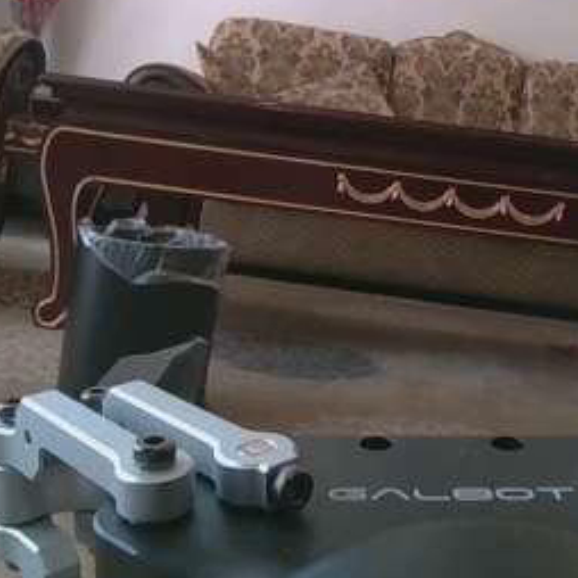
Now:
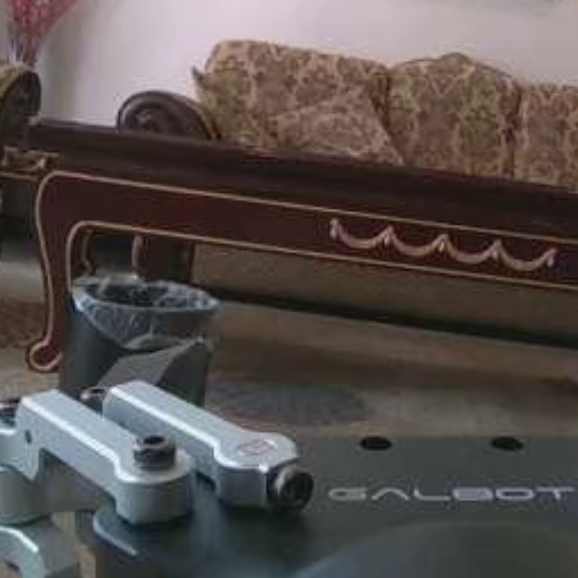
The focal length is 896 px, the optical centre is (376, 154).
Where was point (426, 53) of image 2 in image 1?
[430, 31]
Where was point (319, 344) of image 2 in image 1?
[325, 312]
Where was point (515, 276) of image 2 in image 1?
[523, 231]
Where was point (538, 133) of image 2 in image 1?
[543, 110]
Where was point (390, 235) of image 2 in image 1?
[397, 190]
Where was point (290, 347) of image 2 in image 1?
[295, 313]
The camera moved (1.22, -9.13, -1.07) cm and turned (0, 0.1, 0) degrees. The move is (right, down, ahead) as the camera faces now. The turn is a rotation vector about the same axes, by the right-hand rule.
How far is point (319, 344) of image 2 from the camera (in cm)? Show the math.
Same point in image 1: (325, 312)
Lens distortion: small
With the camera's turn undone = (325, 312) rotated by (0, -0.1, 0) degrees = (323, 312)
Parallax in y = 312 - 344 = -32 px
Pixels from centre = 312 - 154 = 158 px
Depth = (focal length × move down - pixels from centre × move ahead) / parallax = (896 × (-9.13) - 158 × (-1.07)) / (-32) = (-8180.48 - (-169.06)) / (-32) = -8011.42 / (-32) = 250.4 cm
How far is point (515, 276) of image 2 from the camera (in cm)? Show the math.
Same point in image 1: (523, 231)
Lens distortion: small
With the camera's turn undone = (523, 231) rotated by (0, -0.1, 0) degrees = (521, 231)
Parallax in y = 231 - 276 = -45 px
Pixels from centre = 231 - 154 = 77 px
Depth = (focal length × move down - pixels from centre × move ahead) / parallax = (896 × (-9.13) - 77 × (-1.07)) / (-45) = (-8180.48 - (-82.39)) / (-45) = -8098.09 / (-45) = 180.0 cm
